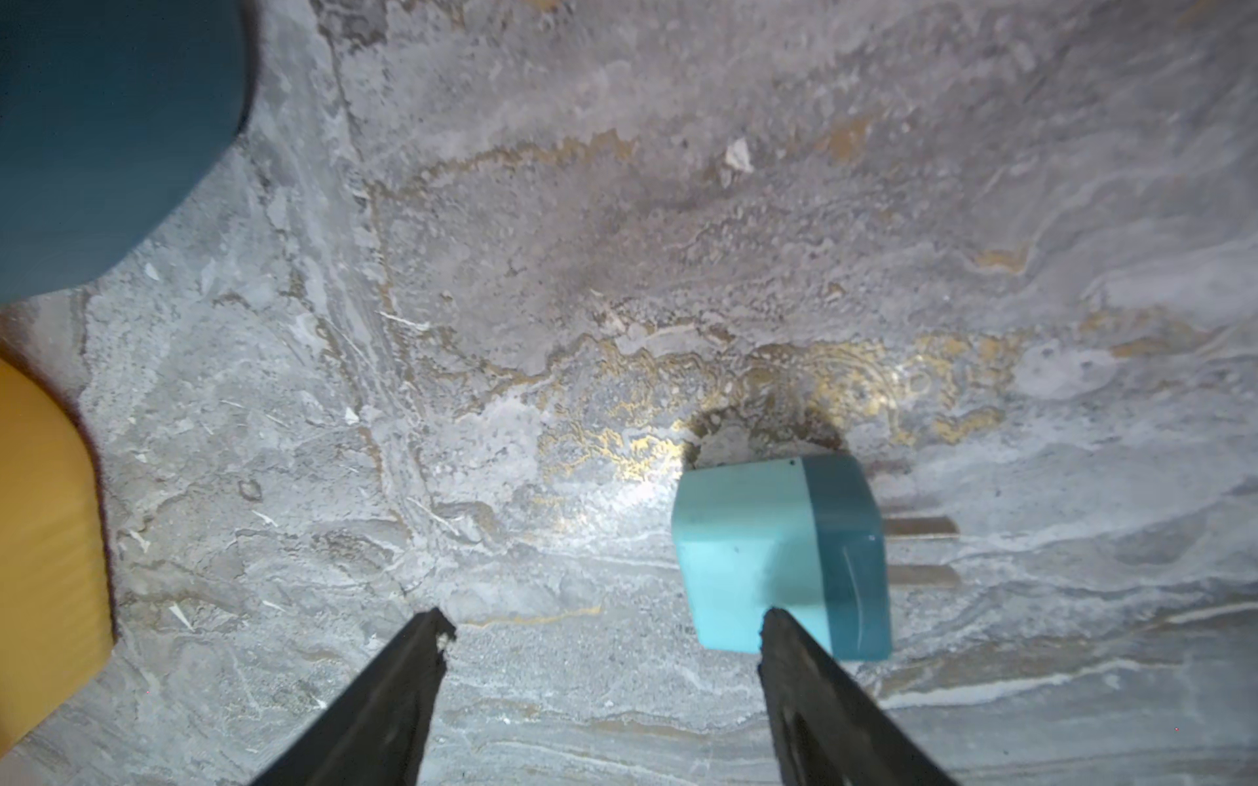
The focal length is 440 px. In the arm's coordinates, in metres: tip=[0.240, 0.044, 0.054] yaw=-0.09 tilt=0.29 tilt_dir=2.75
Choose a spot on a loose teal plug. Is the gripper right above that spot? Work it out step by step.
Loose teal plug: pixel (763, 551)
Spot straight below the gripper: (652, 513)
Offset right in the image: about 0.030 m
Offset up in the image: about 0.014 m (measured parallel to the ground, though from here the point appears below the landing spot)
Image right, in the arm's axes = (cos(yaw), sin(yaw)) = (cos(-0.09), sin(-0.09)) = (0.996, -0.090)
Image up, in the arm's axes = (-sin(yaw), cos(yaw)) = (0.090, 0.996)
Move = offset right * image right + offset up * image up = 0.030 * (0.996, -0.090) + 0.014 * (0.090, 0.996) = (0.031, 0.011) m
Target = tip + move = (0.240, 0.044) + (0.031, 0.011) = (0.271, 0.055) m
Distance to move = sqrt(0.031^2 + 0.011^2) = 0.033 m
Lined up (within 0.02 m)? 0.033 >= 0.02, so no
